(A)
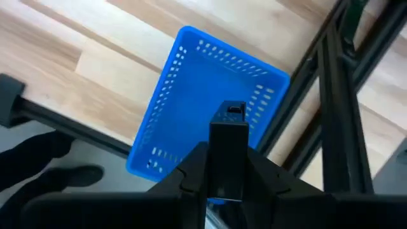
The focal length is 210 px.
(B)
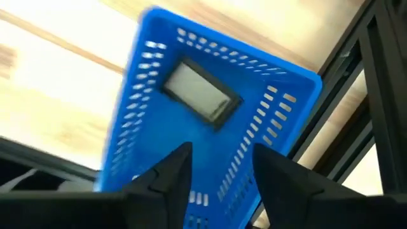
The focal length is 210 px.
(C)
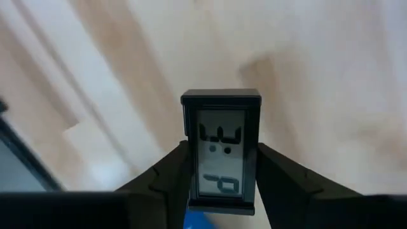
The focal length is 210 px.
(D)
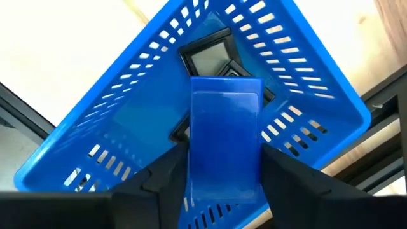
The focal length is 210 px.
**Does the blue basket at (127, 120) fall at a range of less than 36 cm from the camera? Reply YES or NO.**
YES

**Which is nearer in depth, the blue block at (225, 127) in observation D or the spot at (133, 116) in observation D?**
The blue block at (225, 127) in observation D

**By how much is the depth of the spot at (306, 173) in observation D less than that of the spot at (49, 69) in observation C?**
10.3 cm

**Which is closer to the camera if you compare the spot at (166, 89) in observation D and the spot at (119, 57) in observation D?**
The spot at (119, 57) in observation D

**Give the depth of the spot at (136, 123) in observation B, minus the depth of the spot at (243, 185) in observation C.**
6.6 cm

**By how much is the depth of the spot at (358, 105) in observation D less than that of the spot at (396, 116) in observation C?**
3.6 cm

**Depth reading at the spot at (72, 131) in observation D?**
Roughly 10.2 cm

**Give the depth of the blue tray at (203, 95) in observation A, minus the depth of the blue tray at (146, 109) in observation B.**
7.4 cm

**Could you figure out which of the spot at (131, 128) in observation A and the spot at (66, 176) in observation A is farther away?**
The spot at (66, 176) in observation A

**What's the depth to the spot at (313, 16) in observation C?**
Roughly 12.4 cm

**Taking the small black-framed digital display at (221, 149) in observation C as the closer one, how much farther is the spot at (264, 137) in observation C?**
Roughly 6.6 cm

